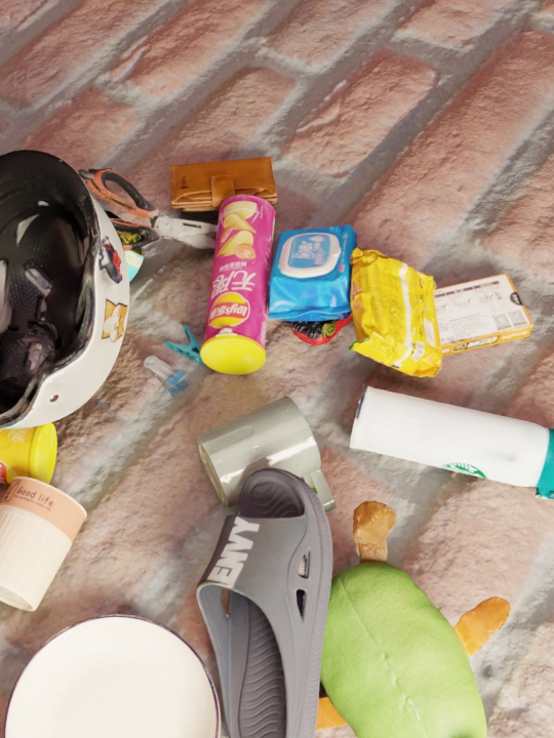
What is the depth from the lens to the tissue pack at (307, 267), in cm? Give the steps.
Edge pixels: (314, 227), (314, 321)
True size across the line of sight: about 10.6 cm
Apparent size = 321 - 227 = 94 px
Focal length: about 940 px
Depth = focal length * true size / apparent size = 940 * 10.6 / 94 = 106.0 cm
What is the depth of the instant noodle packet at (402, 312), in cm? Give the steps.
Edge pixels: (396, 258), (396, 370)
True size across the line of sight: about 11.8 cm
Apparent size = 370 - 258 = 112 px
Depth = focal length * true size / apparent size = 940 * 11.8 / 112 = 99.0 cm
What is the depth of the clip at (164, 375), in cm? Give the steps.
Edge pixels: (149, 355), (182, 390)
True size across the line of sight: about 5.4 cm
Apparent size = sqrt((182 - 149)^2 + (390 - 355)^2) = 48 px
Depth = focal length * true size / apparent size = 940 * 5.4 / 48 = 105.8 cm
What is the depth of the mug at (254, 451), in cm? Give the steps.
Edge pixels: (278, 399), (330, 509)
True size across the line of sight: about 12.3 cm
Apparent size = sqrt((330 - 278)^2 + (509 - 399)^2) = 122 px
Depth = focal length * true size / apparent size = 940 * 12.3 / 122 = 94.8 cm
